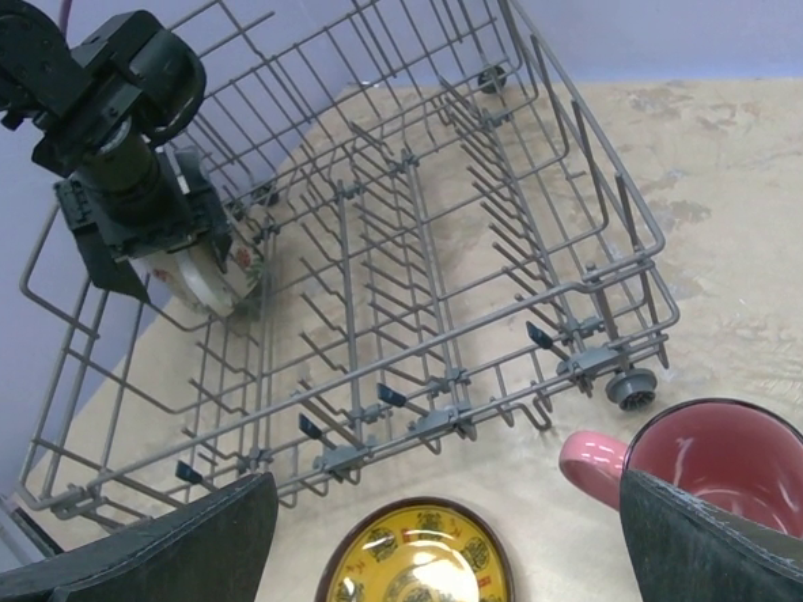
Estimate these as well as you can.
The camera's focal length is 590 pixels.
To extend this photo's scene beyond the pink mug, continuing away from the gripper, should I add canvas on the right or left edge? Return JSON.
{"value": "right"}

Suppose a hand presses on the camera-view left side of the pink mug and shoves it sideways; will the pink mug go toward the gripper or away from the gripper? Return JSON.
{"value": "away from the gripper"}

